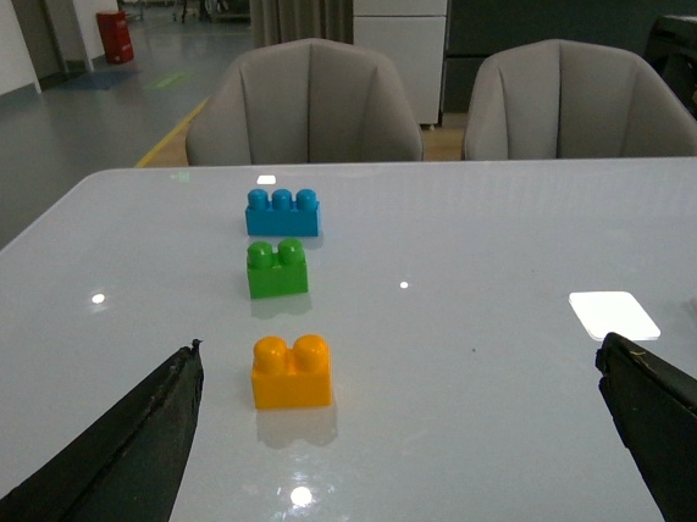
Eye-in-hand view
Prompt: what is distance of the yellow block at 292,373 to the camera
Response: 38.0 centimetres, roughly.

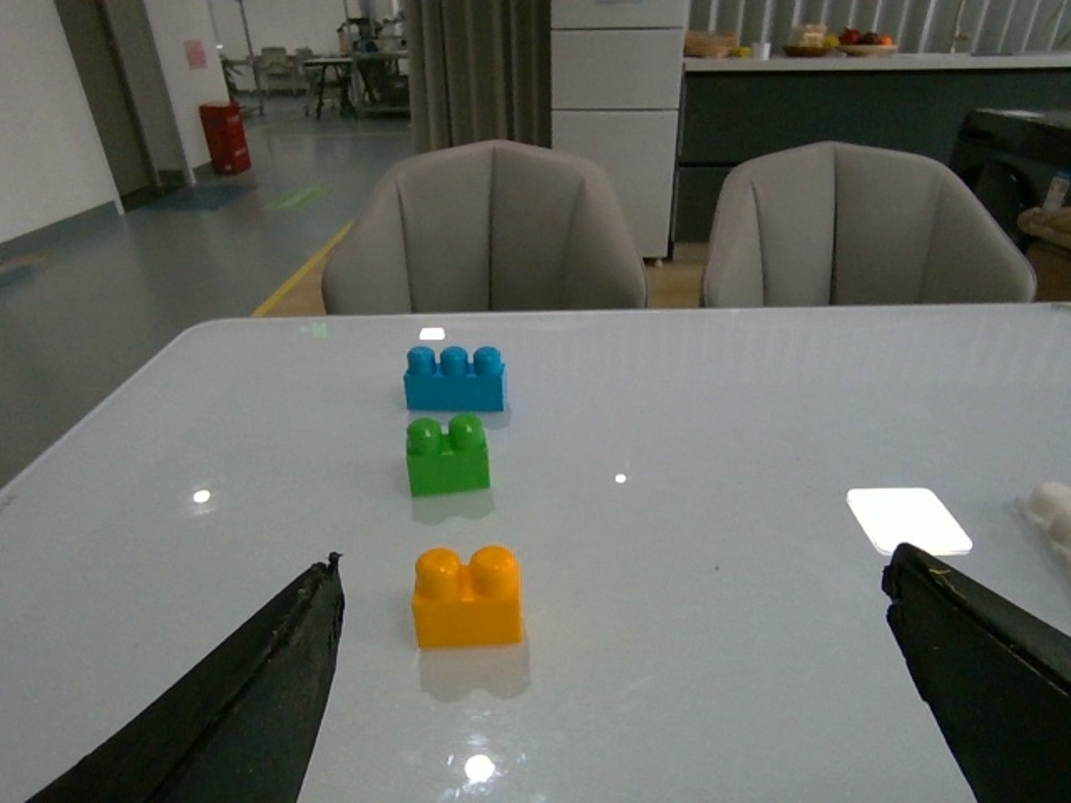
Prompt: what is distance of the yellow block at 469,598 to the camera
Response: 38.1 centimetres, roughly.

